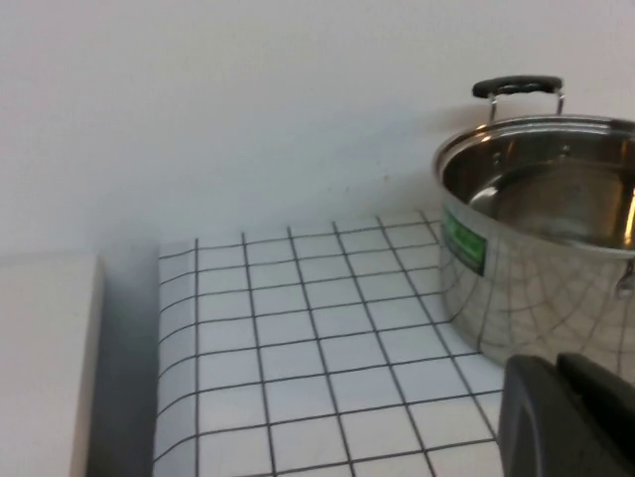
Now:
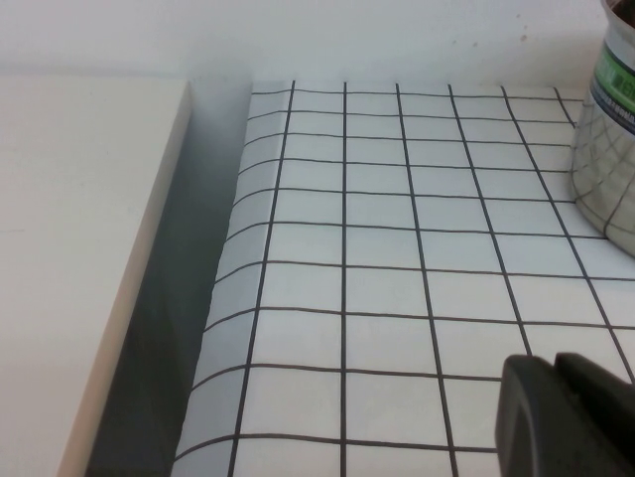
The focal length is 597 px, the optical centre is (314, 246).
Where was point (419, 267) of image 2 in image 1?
[333, 413]
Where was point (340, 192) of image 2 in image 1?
[254, 348]
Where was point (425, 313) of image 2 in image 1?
[345, 458]
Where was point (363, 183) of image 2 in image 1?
[273, 334]
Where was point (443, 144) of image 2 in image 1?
[336, 283]
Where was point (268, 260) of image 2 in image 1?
[200, 433]
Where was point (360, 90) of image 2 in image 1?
[258, 240]
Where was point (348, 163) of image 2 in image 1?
[257, 316]
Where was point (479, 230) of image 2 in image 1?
[379, 363]
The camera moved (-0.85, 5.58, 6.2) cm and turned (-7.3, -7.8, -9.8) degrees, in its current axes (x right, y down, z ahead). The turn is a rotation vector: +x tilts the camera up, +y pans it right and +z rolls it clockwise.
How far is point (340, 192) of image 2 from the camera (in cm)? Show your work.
In image 1: (254, 348)
Lens distortion: small
With the camera's turn undone = (254, 348) rotated by (7.3, 7.8, 9.8) degrees = (326, 266)
Shift in y = 266 - 192 = 74 px
Pixels from centre = 266 - 246 = 20 px
Depth = (focal length * move down - pixels from centre * move ahead) / shift = (597 * 5.58 - 20 * 6.2) / 74 = (3331.26 - 124) / 74 = 3207.26 / 74 = 43.3 cm
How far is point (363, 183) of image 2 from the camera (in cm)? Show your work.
In image 1: (273, 334)
Lens distortion: small
With the camera's turn undone = (273, 334) rotated by (7.3, 7.8, 9.8) degrees = (346, 256)
Shift in y = 256 - 183 = 73 px
Pixels from centre = 256 - 246 = 10 px
Depth = (focal length * move down - pixels from centre * move ahead) / shift = (597 * 5.58 - 10 * 6.2) / 73 = (3331.26 - 62) / 73 = 3269.26 / 73 = 44.8 cm
